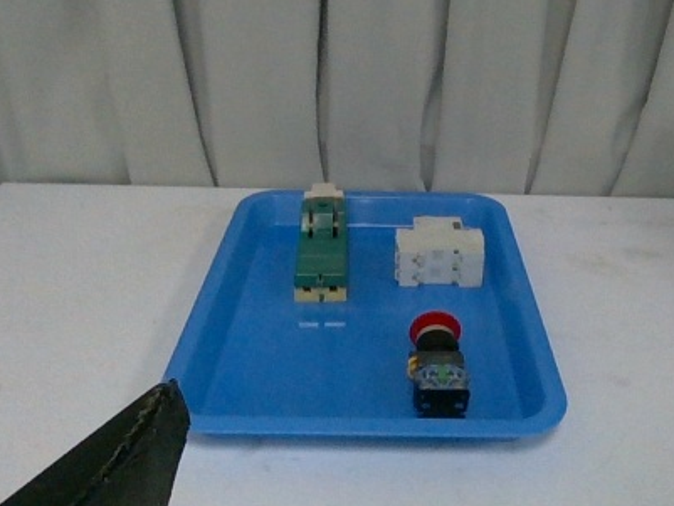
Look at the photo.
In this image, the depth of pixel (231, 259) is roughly 22.4 in.
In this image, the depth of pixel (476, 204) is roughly 25.6 in.
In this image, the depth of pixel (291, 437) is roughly 17.3 in.
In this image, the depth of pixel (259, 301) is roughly 22.3 in.
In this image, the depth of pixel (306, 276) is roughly 21.7 in.
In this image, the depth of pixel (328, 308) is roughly 22.0 in.
